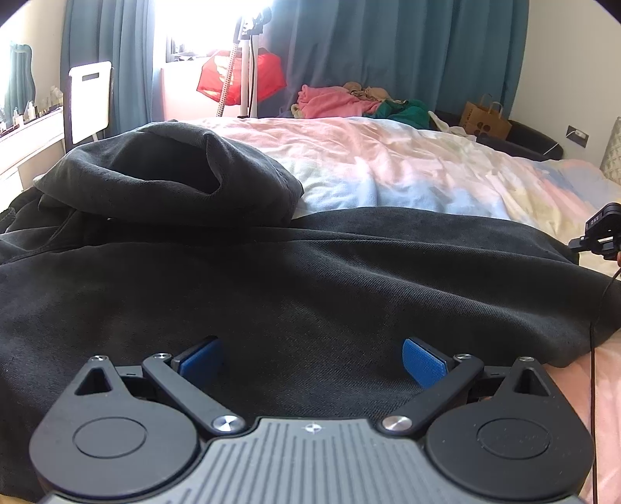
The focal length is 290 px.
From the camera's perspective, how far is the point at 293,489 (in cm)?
4.1

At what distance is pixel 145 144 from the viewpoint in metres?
0.231

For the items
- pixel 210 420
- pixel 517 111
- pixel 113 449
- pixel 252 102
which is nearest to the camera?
pixel 113 449

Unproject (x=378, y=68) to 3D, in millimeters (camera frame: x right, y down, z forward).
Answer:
(390, -1286, 1484)

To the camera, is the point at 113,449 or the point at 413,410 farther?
the point at 413,410

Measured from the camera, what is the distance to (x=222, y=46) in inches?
54.79

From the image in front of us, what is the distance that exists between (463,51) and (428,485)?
219.6 cm

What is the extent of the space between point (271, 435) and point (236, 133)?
0.532 metres

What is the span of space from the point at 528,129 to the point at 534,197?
1547 millimetres

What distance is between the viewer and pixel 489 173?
501mm

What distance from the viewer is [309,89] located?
1399 mm

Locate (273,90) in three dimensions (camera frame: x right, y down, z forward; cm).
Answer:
(-22.2, -91.2, 125.4)

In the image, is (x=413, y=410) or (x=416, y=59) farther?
(x=416, y=59)

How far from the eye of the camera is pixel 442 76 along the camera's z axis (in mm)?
1460

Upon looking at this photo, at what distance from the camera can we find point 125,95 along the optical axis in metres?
1.265

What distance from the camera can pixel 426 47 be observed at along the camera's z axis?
133.8 cm

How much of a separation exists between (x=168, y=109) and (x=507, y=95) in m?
2.397

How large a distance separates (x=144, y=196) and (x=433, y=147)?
22.35 inches

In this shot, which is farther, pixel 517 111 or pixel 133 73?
pixel 517 111

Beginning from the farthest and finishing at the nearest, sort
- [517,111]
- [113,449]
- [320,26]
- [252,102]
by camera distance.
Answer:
1. [517,111]
2. [320,26]
3. [252,102]
4. [113,449]

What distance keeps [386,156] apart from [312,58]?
144.4 centimetres

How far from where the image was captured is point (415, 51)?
1.365 meters

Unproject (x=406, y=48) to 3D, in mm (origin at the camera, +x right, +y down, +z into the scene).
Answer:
(564, -1400, 1365)
